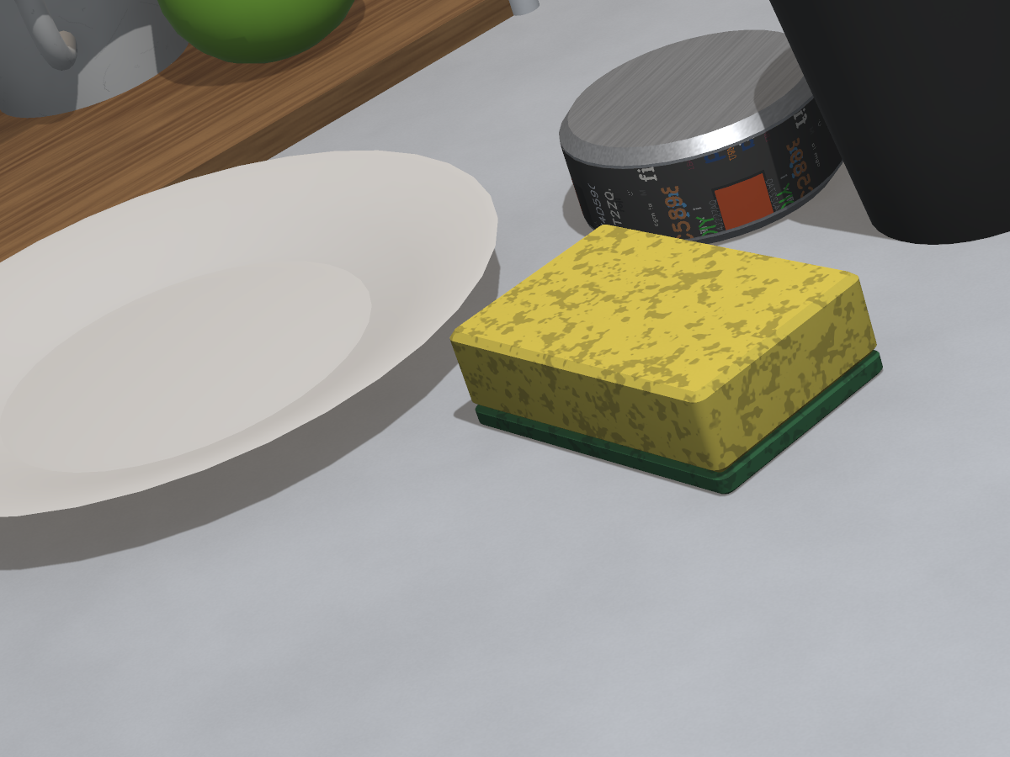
Is the plate at pixel (223, 315) in excess of 110 centimeters from the lens? (yes/no) no
Depth reading at the sponge at pixel (669, 354)? Reply in plain English. I'd estimate 68.3 centimeters.
how about the can at pixel (699, 139), is it farther than 100 centimeters from the camera
(yes/no) no
What distance is the point at (334, 712) from the camera at? Reply in plain English. About 64.3 centimeters from the camera.
Distance from the can at pixel (699, 139) to the sponge at pixel (669, 354)? Reply in plain English. Just about 12.0 centimeters.
Which is further into the scene, the point at (60, 706) or the point at (21, 359)? Reply in plain English. The point at (21, 359) is deeper.
Is the point at (642, 166) nearer the camera than the point at (679, 31) is? (yes/no) yes
Estimate the distance between the camera and the point at (164, 357). Reply in plain English. The depth is 83.7 centimeters.
